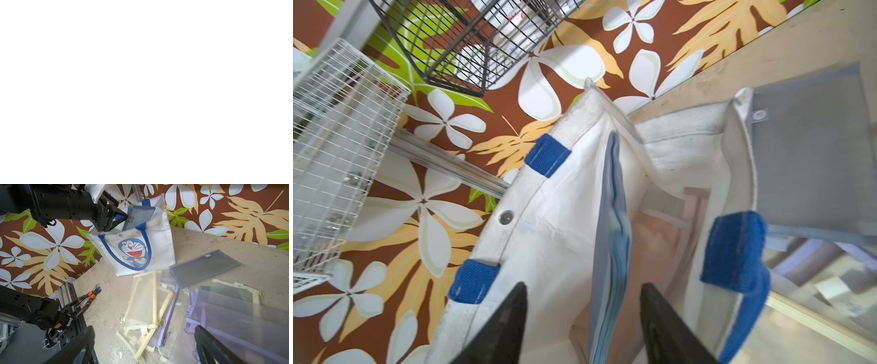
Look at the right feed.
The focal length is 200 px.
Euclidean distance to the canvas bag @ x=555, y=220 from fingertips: 17 centimetres.
